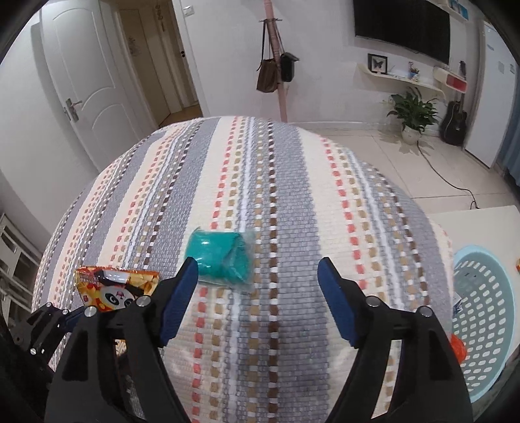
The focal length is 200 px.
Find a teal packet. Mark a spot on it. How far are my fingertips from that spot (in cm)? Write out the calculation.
Where the fingertips would meet: at (261, 266), depth ≈ 12.9 cm
Teal packet: at (223, 256), depth ≈ 13.8 cm
Ahead = object depth − fingertip depth = 13.8 − 12.9 = 0.9 cm
Right of the fingertips ≈ -2.7 cm
Down from the fingertips ≈ -0.5 cm
Straight-line distance = √(ahead² + right² + down²) = √(0.9² + (-2.7)² + (-0.5)²) = 2.9 cm
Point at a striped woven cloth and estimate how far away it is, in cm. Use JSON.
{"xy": [262, 354], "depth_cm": 11.3}
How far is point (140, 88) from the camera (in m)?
1.677
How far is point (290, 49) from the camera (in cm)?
116.0
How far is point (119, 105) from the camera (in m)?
1.360
